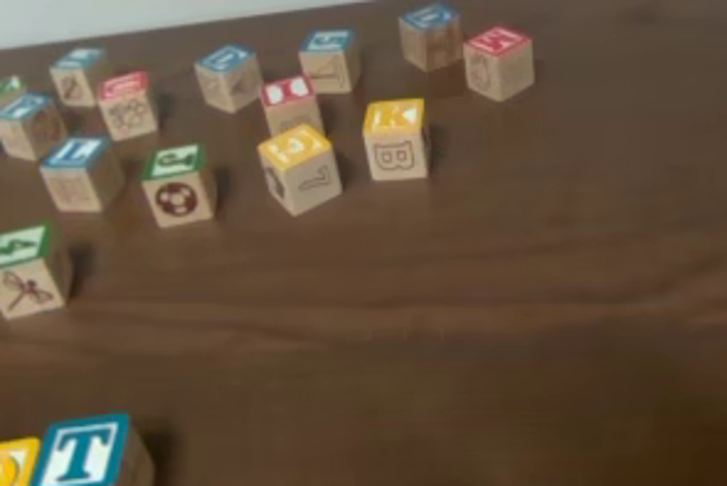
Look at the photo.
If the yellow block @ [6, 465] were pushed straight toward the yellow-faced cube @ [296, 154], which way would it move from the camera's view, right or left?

Right

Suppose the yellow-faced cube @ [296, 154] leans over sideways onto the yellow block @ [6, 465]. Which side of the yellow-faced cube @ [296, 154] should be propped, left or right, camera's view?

Left

